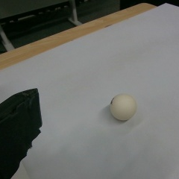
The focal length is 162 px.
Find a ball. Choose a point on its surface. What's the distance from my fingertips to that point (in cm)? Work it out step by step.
Where the fingertips would meet: pixel (119, 98), depth ≈ 11.2 cm
Ball: pixel (123, 107), depth ≈ 22.8 cm
Ahead = object depth - fingertip depth = 22.8 - 11.2 = 11.6 cm
Right of the fingertips ≈ 1.6 cm
Down from the fingertips ≈ 1.9 cm
Total distance = √(ahead² + right² + down²) = √(11.6² + 1.6² + 1.9²) = 11.9 cm
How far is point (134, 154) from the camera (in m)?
0.213
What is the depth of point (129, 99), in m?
0.233
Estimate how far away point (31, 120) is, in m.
0.076
